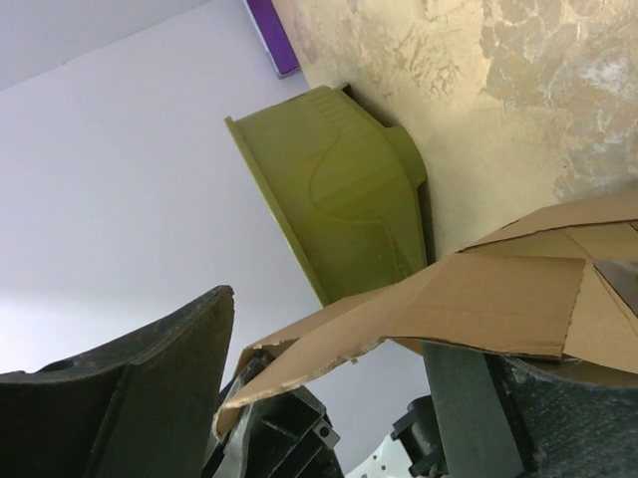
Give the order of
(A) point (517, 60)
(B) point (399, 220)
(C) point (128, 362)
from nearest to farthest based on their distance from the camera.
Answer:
(C) point (128, 362) < (A) point (517, 60) < (B) point (399, 220)

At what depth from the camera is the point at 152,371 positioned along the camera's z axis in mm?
81

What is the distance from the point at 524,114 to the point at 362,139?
0.195m

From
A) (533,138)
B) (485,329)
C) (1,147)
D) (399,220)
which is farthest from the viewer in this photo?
(1,147)

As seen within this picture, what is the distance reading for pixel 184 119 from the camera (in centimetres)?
74.2

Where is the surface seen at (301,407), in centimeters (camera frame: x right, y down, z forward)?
(-1.6, 10.0, 24.0)

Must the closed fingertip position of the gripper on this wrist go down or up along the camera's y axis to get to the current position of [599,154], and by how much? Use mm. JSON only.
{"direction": "up", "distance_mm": 66}

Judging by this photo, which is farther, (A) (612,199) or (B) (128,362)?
(A) (612,199)

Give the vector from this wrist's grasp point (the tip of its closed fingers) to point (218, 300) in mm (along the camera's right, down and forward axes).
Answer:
(-34, 0, -20)

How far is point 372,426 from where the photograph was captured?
2.689 feet

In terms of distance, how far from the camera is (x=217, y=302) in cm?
12.8

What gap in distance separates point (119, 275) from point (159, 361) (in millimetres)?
751

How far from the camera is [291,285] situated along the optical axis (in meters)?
0.784

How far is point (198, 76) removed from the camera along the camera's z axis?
740 mm

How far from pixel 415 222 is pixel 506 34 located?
25.4 centimetres

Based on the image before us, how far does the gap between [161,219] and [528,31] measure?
0.689m

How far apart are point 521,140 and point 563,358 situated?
0.216 meters

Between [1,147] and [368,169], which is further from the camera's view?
[1,147]

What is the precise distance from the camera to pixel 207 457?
221 millimetres

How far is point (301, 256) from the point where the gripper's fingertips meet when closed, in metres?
0.245

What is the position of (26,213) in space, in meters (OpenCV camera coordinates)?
(-0.555, -0.058, 0.715)

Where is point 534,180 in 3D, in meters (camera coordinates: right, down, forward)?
(0.141, -0.044, 0.265)

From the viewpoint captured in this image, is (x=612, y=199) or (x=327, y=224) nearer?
(x=612, y=199)

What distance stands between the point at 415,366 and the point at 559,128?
685 millimetres

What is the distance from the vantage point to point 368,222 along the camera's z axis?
0.417 m

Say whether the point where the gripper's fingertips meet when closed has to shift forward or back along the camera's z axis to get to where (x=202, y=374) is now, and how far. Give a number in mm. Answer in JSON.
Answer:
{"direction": "back", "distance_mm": 36}

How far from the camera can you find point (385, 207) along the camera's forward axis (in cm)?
41.9
